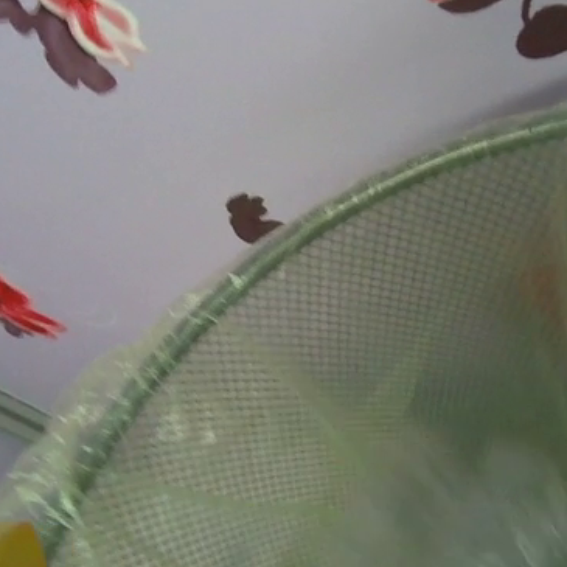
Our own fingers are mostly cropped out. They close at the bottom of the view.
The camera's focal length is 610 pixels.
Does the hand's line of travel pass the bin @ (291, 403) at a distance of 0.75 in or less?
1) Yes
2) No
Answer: 2
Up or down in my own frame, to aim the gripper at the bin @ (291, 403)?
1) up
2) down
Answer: 2
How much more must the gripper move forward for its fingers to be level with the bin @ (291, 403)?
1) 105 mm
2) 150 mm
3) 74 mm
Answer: 1
